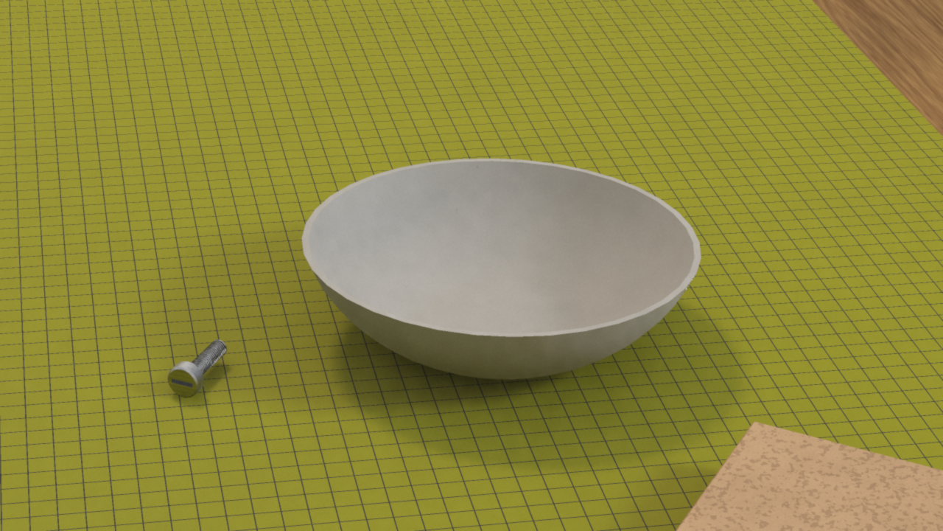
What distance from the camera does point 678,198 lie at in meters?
1.169

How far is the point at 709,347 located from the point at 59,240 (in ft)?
1.085

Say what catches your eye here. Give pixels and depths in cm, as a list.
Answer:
- bowl [500,264]: 107.4 cm

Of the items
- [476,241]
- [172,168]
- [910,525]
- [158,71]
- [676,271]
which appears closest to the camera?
[910,525]

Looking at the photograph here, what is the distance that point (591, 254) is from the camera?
1066 millimetres

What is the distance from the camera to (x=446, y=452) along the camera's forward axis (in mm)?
934

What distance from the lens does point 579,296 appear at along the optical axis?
1053 mm

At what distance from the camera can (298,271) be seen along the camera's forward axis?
108.0 centimetres

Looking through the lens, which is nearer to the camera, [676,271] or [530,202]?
[676,271]

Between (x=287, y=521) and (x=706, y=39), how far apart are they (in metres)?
0.595

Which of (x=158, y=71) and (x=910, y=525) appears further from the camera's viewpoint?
(x=158, y=71)

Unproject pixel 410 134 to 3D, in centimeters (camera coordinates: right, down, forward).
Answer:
(-3.4, -7.3, 123.2)

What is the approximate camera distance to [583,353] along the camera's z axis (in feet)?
3.114

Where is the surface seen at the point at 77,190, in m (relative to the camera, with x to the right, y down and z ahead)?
(-0.207, -0.039, 1.154)

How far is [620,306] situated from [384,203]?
0.127 metres

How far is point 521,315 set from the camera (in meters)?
1.037

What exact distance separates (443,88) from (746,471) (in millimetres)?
473

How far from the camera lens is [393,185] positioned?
1070 mm
